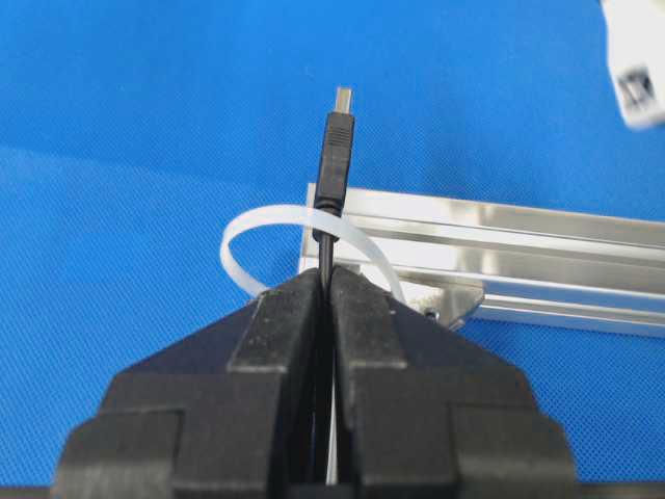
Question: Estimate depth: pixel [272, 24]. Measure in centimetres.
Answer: 29.3 cm

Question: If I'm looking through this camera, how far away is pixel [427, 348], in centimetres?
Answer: 10.1 cm

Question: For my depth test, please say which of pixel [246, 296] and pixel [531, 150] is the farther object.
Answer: pixel [531, 150]

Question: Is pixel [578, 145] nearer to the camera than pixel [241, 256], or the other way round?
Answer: pixel [241, 256]

